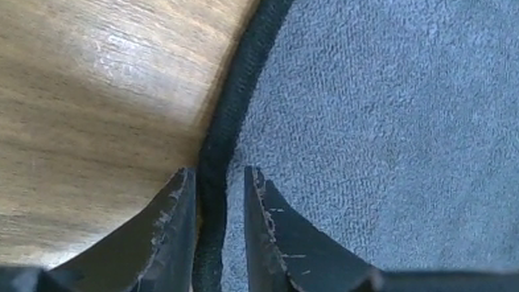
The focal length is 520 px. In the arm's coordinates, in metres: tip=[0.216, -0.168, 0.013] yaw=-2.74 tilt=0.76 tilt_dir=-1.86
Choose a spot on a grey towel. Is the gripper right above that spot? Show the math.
Grey towel: pixel (433, 87)
Spot straight below the gripper: (209, 167)
Gap right in the image ≈ 0.095 m
Gap up in the image ≈ 0.011 m
Image right, in the arm's axes = (cos(yaw), sin(yaw)) = (cos(-2.74), sin(-2.74)) = (-0.920, -0.391)
Image up, in the arm's axes = (-sin(yaw), cos(yaw)) = (0.391, -0.920)
Move = gap right × image right + gap up × image up = 0.095 × (-0.920, -0.391) + 0.011 × (0.391, -0.920) = (-0.083, -0.047) m
Target = tip + move = (0.216, -0.168) + (-0.083, -0.047) = (0.133, -0.215) m
Length of the move = √((-0.083)² + (-0.047)²) = 0.095 m
Lined up (within 0.02 m)? 0.095 ≥ 0.02, so no
